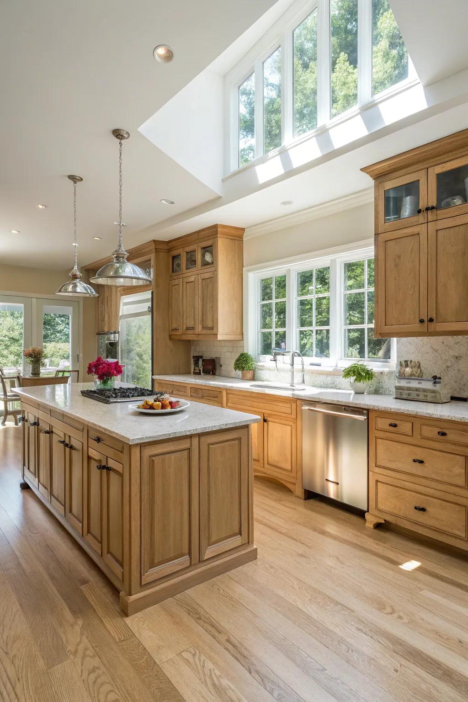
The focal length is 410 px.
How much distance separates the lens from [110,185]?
3.90 meters

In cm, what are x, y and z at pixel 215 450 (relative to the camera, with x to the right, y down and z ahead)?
(-11, 56, 229)

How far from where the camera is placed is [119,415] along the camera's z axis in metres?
2.48

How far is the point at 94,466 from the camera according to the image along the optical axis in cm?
234

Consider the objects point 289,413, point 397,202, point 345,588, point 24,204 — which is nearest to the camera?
point 345,588

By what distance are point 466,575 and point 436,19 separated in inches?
117

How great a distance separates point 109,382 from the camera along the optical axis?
3410 mm

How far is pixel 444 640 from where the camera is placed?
1804 mm

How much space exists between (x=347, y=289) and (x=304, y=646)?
293cm

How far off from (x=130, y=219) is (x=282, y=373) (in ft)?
8.21

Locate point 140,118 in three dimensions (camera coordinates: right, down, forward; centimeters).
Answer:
(-68, -169, 298)

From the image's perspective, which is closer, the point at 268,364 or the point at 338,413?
the point at 338,413

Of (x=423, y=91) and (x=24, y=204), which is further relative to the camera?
(x=24, y=204)

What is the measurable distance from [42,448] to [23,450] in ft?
2.14

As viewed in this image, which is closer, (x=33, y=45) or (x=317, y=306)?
(x=33, y=45)

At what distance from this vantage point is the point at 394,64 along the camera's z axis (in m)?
2.81

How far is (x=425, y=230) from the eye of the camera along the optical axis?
110 inches

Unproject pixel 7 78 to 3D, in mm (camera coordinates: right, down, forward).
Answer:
(-1440, -1731, 2602)

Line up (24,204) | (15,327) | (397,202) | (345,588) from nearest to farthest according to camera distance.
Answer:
(345,588)
(397,202)
(24,204)
(15,327)

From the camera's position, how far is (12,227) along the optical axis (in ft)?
16.7

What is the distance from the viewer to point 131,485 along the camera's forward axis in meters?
1.94

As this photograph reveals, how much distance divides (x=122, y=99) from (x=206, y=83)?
5.36 ft

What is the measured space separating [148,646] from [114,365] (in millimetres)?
2017
